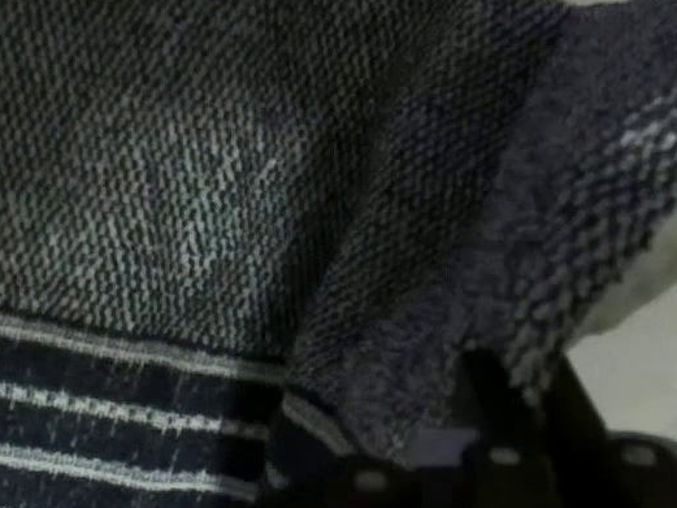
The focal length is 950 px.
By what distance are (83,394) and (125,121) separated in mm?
83

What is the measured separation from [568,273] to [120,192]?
15.4cm

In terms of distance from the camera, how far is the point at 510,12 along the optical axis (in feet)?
0.909

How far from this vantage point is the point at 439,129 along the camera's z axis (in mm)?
273

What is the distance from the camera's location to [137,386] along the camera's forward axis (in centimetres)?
29.0

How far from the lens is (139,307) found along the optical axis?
28.6cm

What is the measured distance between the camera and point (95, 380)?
0.287m

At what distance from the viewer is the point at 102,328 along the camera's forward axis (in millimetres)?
285

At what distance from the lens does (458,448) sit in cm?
14.0

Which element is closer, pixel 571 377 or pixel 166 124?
pixel 571 377

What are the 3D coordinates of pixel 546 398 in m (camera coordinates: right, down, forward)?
(0.033, 0.023, 0.151)

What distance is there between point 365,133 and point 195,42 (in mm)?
56

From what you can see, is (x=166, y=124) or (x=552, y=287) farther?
(x=166, y=124)

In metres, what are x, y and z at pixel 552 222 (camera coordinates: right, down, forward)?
(0.038, -0.005, 0.170)

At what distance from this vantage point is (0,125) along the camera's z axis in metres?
0.270

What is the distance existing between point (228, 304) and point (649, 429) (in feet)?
0.568

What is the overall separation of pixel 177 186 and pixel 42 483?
101 millimetres

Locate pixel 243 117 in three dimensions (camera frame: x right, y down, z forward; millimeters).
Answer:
(-28, -40, 282)

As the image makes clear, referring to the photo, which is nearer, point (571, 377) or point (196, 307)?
point (571, 377)

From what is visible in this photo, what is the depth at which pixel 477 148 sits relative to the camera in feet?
0.891

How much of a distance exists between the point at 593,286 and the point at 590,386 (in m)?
0.196
